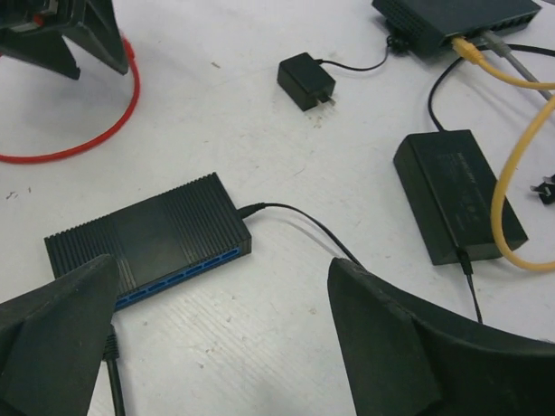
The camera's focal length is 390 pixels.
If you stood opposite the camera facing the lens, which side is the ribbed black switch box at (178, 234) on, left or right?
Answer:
right
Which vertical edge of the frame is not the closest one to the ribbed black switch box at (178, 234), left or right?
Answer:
right
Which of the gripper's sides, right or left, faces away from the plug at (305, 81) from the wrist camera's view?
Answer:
left
